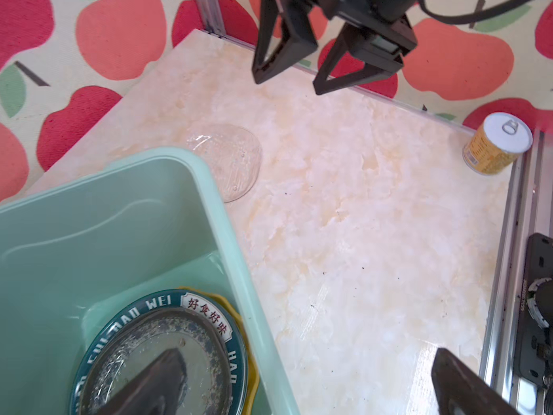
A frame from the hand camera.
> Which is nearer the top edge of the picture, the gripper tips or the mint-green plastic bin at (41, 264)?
the mint-green plastic bin at (41, 264)
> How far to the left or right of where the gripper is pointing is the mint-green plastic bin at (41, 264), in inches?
left: 10.1
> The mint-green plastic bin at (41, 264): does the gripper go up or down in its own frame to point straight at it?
down
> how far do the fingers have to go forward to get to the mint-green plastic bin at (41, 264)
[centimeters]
15.1
